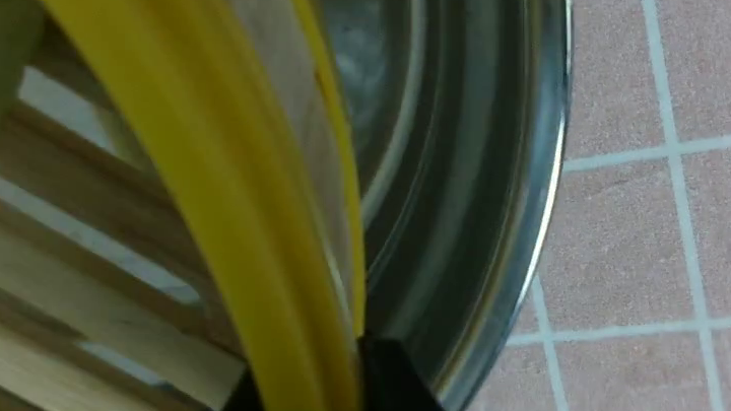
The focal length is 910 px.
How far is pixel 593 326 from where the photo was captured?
253 mm

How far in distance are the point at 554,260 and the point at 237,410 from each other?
0.550 feet

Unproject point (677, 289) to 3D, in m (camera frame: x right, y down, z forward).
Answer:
(0.080, 0.022, 0.243)

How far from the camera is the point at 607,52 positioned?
8.95 inches

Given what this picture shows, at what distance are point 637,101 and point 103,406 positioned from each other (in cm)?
15.3

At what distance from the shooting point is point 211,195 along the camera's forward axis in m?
0.07

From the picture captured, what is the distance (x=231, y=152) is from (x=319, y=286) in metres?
0.02

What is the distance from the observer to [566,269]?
24.9 centimetres

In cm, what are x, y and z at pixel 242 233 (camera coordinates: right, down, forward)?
(-0.9, 0.2, 7.0)

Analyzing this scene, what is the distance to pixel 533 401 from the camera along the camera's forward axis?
26.6cm

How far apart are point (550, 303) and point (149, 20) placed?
0.681ft

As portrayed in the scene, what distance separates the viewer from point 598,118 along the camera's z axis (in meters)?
0.23

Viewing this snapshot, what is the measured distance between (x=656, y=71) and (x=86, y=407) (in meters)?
0.16

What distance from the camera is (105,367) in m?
0.13

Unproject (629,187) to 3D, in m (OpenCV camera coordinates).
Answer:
(0.067, -0.005, 0.237)

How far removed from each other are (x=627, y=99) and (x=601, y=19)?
21 millimetres

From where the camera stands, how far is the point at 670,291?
244 millimetres

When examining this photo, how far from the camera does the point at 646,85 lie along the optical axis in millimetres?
228
